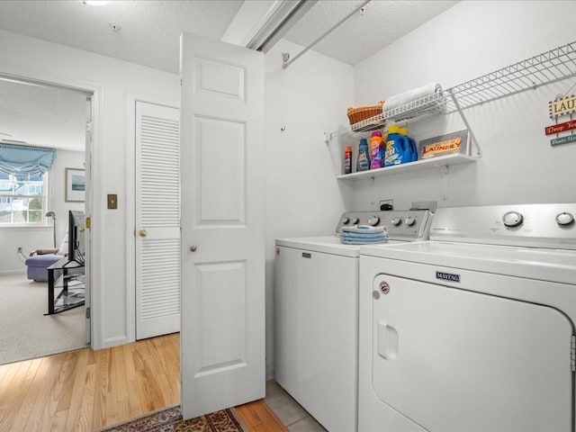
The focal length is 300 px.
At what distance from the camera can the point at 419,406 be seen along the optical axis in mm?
1033

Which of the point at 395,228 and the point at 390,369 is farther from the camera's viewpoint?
the point at 395,228

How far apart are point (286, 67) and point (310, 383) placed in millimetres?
1949

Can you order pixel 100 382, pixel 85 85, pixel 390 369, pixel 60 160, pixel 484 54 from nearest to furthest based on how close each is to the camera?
1. pixel 390 369
2. pixel 484 54
3. pixel 100 382
4. pixel 85 85
5. pixel 60 160

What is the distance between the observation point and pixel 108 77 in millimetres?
2441

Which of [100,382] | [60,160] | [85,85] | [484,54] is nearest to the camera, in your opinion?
[484,54]

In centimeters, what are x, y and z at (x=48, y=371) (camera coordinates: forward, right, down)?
(204, -164, 106)

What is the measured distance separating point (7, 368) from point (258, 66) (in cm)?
265

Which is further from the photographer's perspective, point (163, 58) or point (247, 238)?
point (163, 58)

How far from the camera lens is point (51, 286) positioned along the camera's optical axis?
3.18 meters

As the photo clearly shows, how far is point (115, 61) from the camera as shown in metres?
2.47

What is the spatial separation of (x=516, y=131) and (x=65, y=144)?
6.66 meters

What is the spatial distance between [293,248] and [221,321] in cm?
55

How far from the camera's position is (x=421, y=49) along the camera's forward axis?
1.89m

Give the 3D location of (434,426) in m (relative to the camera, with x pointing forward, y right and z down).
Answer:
(0.99, 0.49, 0.70)

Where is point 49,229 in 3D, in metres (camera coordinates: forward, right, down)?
(5.80, -4.63, 0.25)

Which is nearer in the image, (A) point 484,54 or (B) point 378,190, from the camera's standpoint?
(A) point 484,54

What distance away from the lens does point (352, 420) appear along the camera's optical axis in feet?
4.25

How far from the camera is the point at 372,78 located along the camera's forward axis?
2223 mm

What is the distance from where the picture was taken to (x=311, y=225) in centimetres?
214

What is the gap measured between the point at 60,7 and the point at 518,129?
2.70 metres

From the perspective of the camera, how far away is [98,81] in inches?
94.4

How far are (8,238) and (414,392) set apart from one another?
7079 mm
